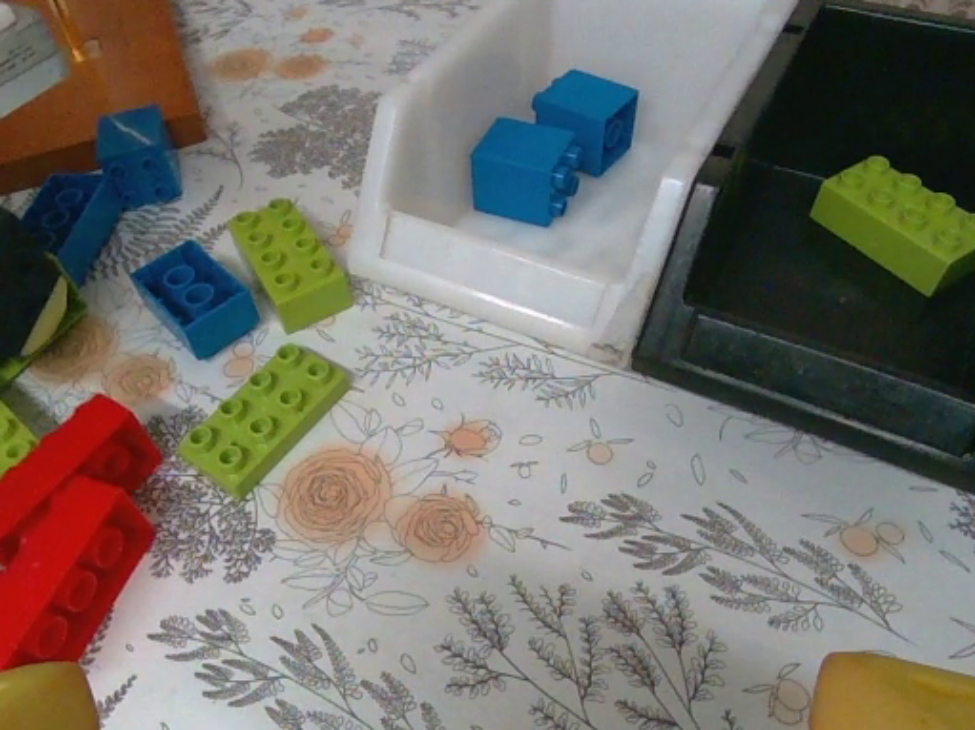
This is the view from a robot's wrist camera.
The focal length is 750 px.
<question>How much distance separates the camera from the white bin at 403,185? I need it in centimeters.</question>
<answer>I'd estimate 29.8 cm.</answer>
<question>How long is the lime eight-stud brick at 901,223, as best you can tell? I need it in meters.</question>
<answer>It comes to about 0.067 m.</answer>
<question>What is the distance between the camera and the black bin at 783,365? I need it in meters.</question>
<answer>0.242 m.</answer>
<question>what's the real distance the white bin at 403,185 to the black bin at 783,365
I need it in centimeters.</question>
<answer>It's about 15.8 cm.</answer>
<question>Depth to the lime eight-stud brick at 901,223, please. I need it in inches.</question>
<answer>Depth: 11.9 in.</answer>
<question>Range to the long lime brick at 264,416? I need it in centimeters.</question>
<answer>It's about 27.7 cm away.</answer>
